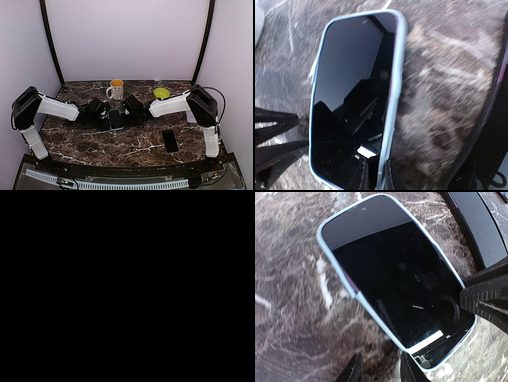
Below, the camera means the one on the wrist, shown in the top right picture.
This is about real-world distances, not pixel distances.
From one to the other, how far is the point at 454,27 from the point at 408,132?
3.24 inches

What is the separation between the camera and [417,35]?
0.327 ft

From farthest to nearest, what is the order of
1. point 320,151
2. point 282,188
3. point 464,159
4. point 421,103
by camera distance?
point 282,188
point 320,151
point 421,103
point 464,159

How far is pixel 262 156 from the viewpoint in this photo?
7.7 cm

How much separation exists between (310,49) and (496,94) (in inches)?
6.71

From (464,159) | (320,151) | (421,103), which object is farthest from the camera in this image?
(320,151)

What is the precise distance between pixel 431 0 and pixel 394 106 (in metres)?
0.090

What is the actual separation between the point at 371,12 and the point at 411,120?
0.088 meters

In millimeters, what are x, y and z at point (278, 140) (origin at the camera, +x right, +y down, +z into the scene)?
(-141, 63, 159)

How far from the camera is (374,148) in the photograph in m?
0.097

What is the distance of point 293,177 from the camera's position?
0.475 feet

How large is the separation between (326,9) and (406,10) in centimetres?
9.4

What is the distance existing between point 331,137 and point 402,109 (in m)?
0.063

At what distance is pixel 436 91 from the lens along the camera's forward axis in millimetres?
93

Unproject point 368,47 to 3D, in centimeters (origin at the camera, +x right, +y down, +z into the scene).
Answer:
(-1.0, -3.5, 10.3)

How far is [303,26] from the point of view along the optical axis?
151 millimetres

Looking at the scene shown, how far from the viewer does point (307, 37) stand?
0.477 ft

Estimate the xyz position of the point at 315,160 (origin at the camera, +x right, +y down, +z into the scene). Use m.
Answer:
(-0.063, 0.062, 0.119)

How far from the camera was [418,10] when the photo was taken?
3.93 inches

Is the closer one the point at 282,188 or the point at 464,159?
the point at 464,159

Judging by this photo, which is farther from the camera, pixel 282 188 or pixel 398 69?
pixel 282 188

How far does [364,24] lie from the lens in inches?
4.19

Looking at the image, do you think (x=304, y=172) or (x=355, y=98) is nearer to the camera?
(x=355, y=98)
